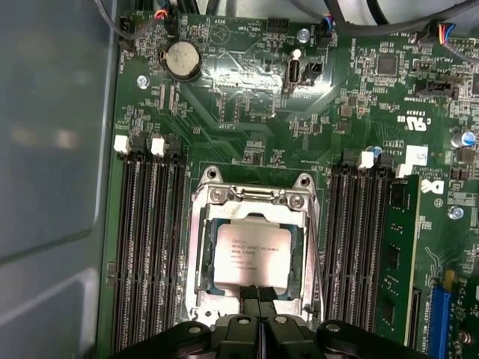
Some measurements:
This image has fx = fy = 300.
Estimate depth: the chip near (386, 61). (in metres)
0.177
Width across the chip near (386, 61), please. (in metres)
0.011
